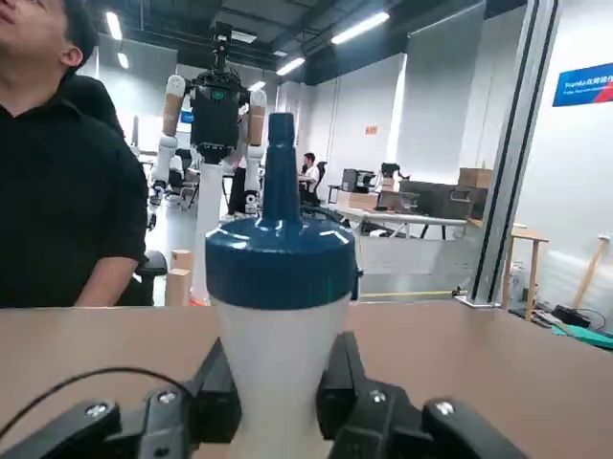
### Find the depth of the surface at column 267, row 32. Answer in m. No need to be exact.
6.3

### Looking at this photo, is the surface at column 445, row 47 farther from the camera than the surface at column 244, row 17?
No.

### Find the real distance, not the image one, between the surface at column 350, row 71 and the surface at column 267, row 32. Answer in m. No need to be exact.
1.6

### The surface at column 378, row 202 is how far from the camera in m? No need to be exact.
2.4

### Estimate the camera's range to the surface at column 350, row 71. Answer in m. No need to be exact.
6.3

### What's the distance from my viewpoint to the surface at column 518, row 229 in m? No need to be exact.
2.6

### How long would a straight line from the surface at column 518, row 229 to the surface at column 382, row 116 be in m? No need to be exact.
3.8

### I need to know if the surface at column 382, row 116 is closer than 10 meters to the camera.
Yes.

